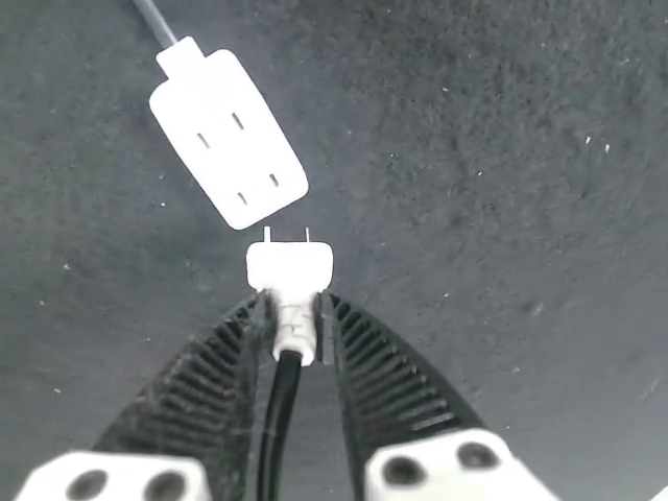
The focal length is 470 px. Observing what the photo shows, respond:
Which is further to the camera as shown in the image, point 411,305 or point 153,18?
point 411,305

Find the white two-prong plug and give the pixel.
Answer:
[290, 264]

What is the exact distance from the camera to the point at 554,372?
25.9 cm

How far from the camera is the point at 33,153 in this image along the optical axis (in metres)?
0.15

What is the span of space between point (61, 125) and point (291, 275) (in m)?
0.09

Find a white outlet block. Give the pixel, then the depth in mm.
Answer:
(228,151), 145 mm

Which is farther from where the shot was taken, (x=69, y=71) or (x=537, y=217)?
(x=537, y=217)

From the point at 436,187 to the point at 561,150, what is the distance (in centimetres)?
5.2

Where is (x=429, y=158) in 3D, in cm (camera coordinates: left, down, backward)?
(-3.8, -3.2, -17.8)

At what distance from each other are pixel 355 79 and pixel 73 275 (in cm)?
12.1

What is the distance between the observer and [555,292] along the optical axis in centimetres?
22.8

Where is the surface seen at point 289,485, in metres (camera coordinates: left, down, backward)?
(0.021, 0.133, -0.261)

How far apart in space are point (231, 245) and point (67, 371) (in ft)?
0.28

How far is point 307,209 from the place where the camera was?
17.8cm

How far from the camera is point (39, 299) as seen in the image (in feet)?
0.57

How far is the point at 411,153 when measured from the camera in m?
0.17

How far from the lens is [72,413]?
0.20 meters

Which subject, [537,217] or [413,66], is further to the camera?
[537,217]

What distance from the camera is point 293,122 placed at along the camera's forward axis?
6.32 inches
